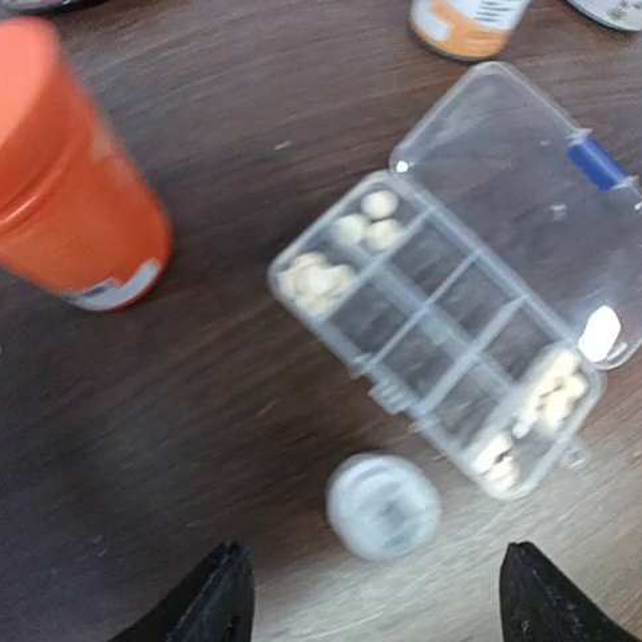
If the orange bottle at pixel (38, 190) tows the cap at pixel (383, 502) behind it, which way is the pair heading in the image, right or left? Left
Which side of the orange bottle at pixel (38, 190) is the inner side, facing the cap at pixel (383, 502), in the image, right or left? Right
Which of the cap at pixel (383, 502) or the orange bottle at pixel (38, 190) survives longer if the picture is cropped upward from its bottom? The orange bottle
